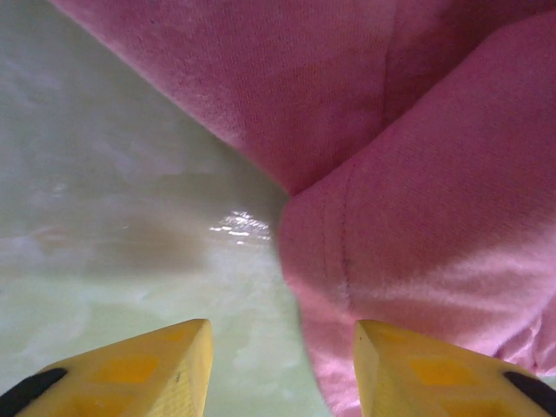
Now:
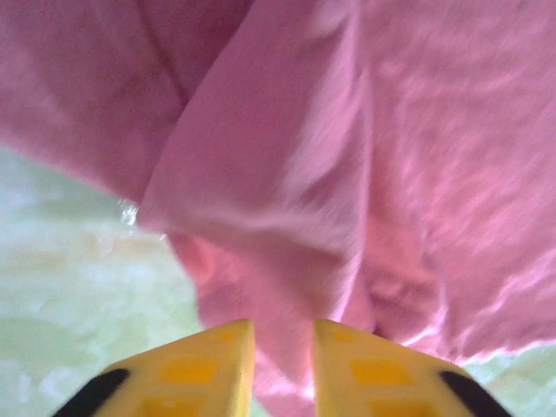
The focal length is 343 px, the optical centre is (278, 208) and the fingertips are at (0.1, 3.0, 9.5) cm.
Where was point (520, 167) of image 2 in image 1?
out of view
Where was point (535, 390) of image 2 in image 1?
out of view
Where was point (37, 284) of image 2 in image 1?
[150, 269]
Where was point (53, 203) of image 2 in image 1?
[200, 176]
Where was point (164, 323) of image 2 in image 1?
[270, 322]
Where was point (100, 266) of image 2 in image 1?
[226, 253]
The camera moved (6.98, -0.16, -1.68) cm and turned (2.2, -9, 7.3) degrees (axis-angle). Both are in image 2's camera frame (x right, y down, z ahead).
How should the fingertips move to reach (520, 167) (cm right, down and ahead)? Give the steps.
Match in image 1: out of view, so can't triangulate
Estimated depth ≈ 13.1 cm
Right of the camera ≈ 9.4 cm
Down from the camera ≈ -1.6 cm
From the fingertips = (right, down, depth) − fingertips = (9.4, -1.6, 13.1) − (0.1, 3.0, 9.5) = (9.3, -4.6, 3.6) cm
Between the fingers? no
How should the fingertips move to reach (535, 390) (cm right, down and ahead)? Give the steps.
Match in image 1: out of view, so can't triangulate
Estimated depth ≈ 19.0 cm
Right of the camera ≈ 14.4 cm
Down from the camera ≈ 10.2 cm
From the fingertips = (right, down, depth) − fingertips = (14.4, 10.2, 19.0) − (0.1, 3.0, 9.5) = (14.3, 7.2, 9.5) cm
Between the fingers? no
